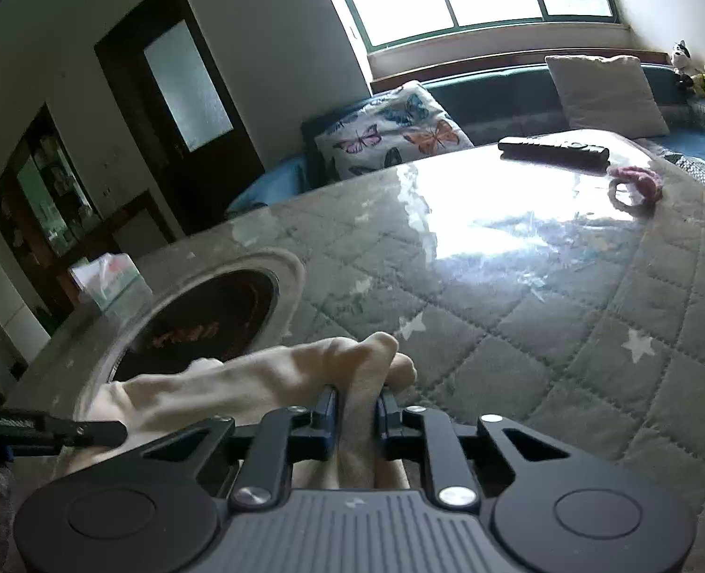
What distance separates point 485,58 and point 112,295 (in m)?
2.225

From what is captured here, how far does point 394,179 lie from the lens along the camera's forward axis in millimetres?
494

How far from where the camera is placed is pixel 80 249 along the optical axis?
2070mm

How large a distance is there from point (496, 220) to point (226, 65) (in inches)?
82.34

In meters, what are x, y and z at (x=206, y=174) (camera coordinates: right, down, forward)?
(-1.079, -0.847, 2.347)

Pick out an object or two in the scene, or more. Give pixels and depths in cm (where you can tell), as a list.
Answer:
- pink hair tie (636, 183)
- quilted worktop (519, 321): 19.4 cm
- remote control (553, 149): 37.5 cm

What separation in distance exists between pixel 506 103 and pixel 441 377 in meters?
1.779

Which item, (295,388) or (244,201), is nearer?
(295,388)

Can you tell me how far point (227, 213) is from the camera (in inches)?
53.80

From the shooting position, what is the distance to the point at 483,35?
1821 mm

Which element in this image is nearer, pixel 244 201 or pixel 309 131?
pixel 244 201

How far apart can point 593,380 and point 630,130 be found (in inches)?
71.26

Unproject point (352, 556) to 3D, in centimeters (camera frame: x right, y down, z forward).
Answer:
(0.0, 4.0, 4.1)

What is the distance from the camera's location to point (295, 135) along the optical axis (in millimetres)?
1918

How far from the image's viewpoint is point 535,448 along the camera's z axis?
0.071 metres

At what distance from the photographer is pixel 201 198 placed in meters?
2.453

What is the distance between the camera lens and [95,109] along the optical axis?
1892mm

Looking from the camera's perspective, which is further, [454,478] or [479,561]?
[454,478]
